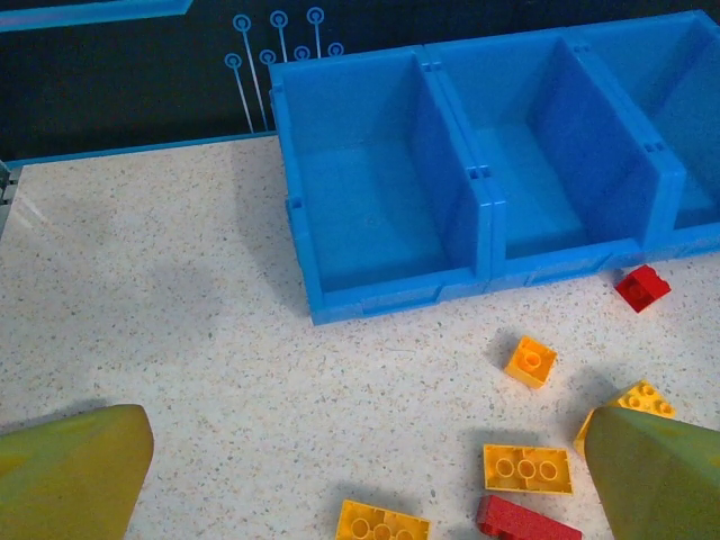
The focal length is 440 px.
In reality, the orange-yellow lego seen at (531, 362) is 0.03 meters wide.
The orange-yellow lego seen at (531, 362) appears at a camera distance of 0.37 meters.
